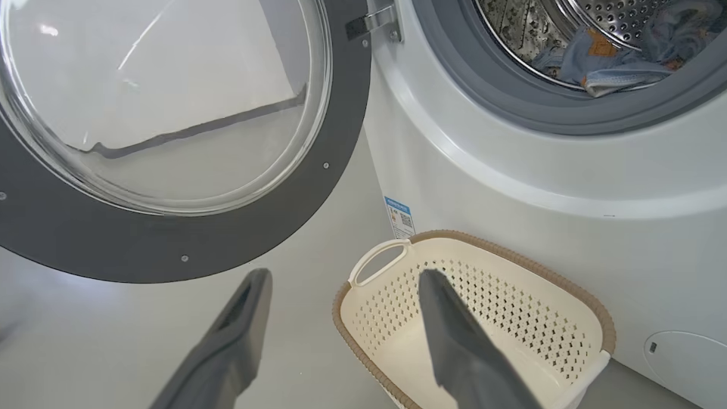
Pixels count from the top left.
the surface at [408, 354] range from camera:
54.6 cm.
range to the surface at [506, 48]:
45.7 cm.
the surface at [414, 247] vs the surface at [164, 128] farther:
The surface at [414, 247].
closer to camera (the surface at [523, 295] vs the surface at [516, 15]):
The surface at [523, 295].
